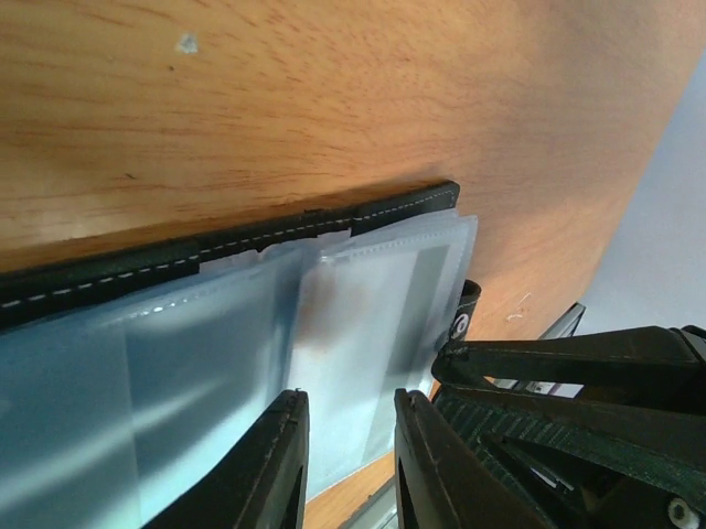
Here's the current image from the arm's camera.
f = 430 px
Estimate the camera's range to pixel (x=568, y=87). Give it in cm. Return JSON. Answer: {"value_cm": 20.1}
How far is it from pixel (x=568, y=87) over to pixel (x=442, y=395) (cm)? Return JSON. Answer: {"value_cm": 16.1}
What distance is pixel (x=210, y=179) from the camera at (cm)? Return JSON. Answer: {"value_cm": 7.6}
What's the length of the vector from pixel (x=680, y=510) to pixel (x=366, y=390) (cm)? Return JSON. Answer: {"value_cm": 8.5}
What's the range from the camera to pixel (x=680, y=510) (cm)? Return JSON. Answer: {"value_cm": 10.9}
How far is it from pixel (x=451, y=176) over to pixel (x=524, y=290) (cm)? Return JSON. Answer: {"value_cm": 18.9}
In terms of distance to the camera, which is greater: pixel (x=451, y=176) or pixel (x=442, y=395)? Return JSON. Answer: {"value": "pixel (x=451, y=176)"}
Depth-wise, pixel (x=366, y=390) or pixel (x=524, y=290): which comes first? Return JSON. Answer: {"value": "pixel (x=366, y=390)"}
